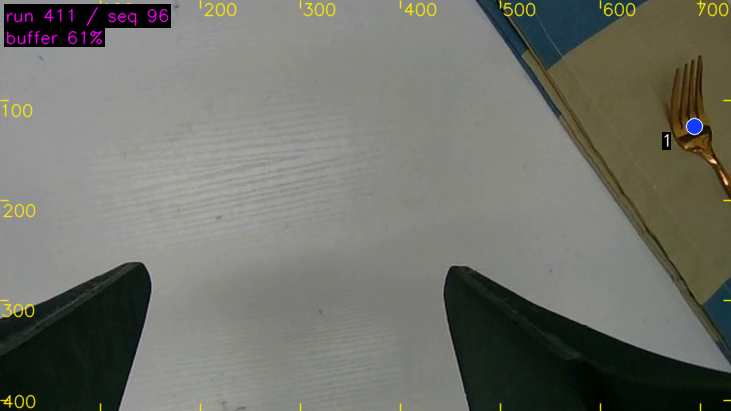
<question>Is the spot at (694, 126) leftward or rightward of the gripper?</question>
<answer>right</answer>
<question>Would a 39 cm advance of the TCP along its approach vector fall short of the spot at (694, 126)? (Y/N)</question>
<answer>N</answer>
